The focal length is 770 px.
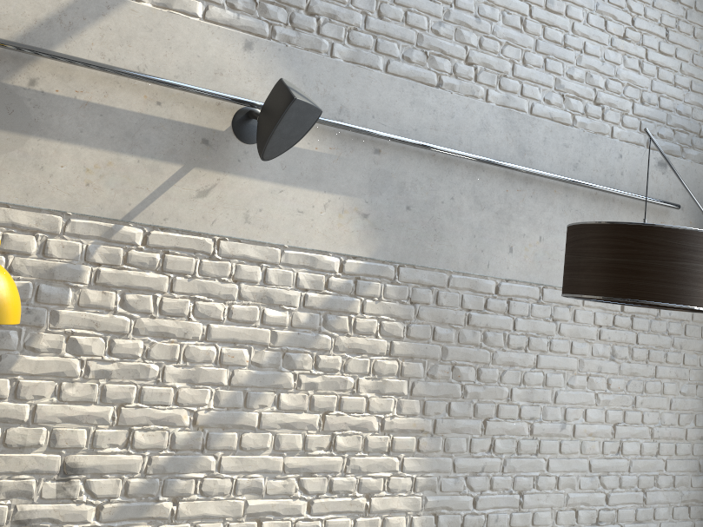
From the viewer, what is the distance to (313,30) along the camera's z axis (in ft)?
9.85

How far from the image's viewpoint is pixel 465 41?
339cm

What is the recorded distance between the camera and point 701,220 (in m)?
4.24

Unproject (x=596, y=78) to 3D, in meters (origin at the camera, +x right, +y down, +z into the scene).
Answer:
(1.23, -0.93, 3.82)

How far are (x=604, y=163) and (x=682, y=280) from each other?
1331 mm

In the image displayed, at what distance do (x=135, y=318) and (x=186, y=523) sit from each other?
0.75m

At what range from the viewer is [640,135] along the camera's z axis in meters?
3.99

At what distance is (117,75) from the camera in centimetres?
257

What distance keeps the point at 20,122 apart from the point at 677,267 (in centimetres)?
225

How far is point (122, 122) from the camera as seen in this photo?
263cm

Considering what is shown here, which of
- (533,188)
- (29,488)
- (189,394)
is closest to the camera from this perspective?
(29,488)

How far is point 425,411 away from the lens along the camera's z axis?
3322 millimetres

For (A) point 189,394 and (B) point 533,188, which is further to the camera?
(B) point 533,188

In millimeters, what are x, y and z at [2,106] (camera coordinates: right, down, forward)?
(-1137, -509, 2429)

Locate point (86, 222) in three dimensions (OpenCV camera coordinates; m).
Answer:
(-0.90, -0.14, 2.58)

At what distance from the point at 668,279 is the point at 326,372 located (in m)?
1.30

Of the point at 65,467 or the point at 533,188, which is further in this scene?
the point at 533,188

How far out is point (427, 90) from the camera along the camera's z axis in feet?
10.8

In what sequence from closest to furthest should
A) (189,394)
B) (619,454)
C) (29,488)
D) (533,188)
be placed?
(29,488), (189,394), (533,188), (619,454)

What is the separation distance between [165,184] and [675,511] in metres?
3.13

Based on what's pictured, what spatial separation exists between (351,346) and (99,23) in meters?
1.56

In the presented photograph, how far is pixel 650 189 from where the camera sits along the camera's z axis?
13.2 ft
